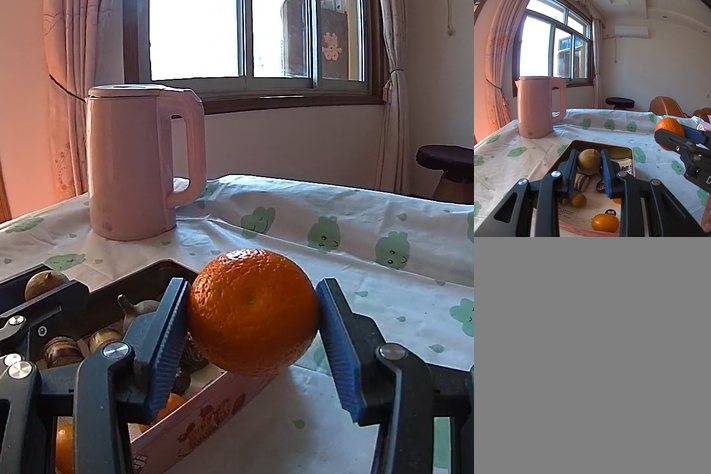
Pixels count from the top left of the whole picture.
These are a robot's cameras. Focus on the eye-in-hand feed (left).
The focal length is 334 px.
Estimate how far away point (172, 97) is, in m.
0.42
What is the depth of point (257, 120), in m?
1.50
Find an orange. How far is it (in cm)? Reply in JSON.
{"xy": [252, 311], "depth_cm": 9.7}
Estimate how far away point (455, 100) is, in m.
2.00
